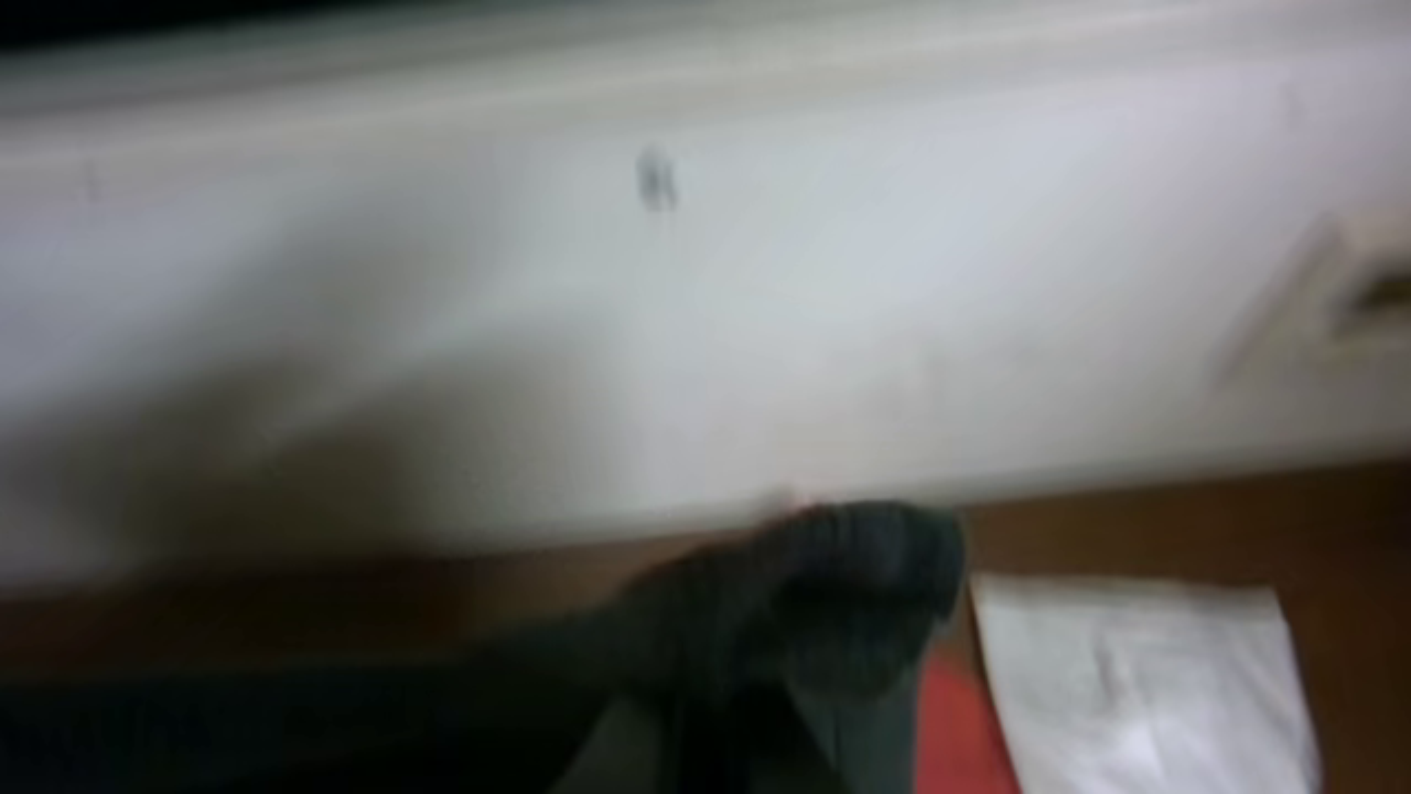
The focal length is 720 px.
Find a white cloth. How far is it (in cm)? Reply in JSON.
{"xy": [1143, 671], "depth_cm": 48.1}
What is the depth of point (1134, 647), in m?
0.49
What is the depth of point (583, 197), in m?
0.33
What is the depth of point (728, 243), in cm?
35.8
